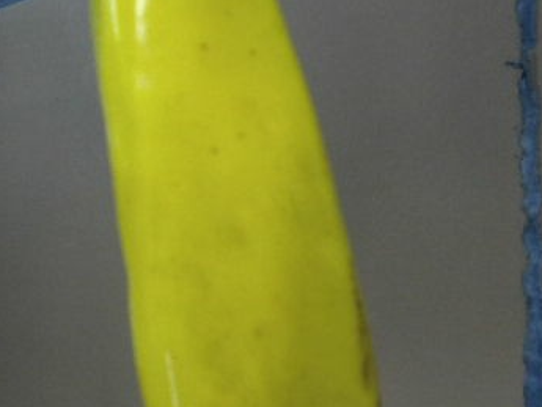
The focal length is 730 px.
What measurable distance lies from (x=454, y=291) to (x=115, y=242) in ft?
0.651

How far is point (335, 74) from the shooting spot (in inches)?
13.67

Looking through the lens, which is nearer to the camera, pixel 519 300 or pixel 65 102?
pixel 519 300

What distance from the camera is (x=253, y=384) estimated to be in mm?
116

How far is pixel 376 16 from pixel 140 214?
24.5 centimetres

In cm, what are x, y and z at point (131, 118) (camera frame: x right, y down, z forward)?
(-2.4, -1.4, 12.1)

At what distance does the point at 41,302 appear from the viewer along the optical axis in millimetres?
446

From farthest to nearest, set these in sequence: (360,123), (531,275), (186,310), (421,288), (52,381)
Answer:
(52,381) > (360,123) > (421,288) > (531,275) > (186,310)

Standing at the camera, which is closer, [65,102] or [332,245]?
[332,245]

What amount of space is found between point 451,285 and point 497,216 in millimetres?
33

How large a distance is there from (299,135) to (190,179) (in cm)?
2.1

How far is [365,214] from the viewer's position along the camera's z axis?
331 mm

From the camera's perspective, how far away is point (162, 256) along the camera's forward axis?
4.66 inches

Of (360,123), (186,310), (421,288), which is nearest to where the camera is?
(186,310)

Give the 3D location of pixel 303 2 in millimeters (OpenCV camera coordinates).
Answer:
(16, -99, 361)

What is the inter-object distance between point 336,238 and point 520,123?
0.645ft

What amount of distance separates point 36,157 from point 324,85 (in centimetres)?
21.4

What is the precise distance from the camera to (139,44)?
0.121 metres

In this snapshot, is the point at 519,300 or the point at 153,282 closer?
the point at 153,282

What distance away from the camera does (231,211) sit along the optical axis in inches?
4.64

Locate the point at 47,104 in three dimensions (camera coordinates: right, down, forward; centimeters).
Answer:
(-14.6, -6.5, 46.5)

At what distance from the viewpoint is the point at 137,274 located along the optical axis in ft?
0.401

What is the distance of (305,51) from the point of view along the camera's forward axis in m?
0.358
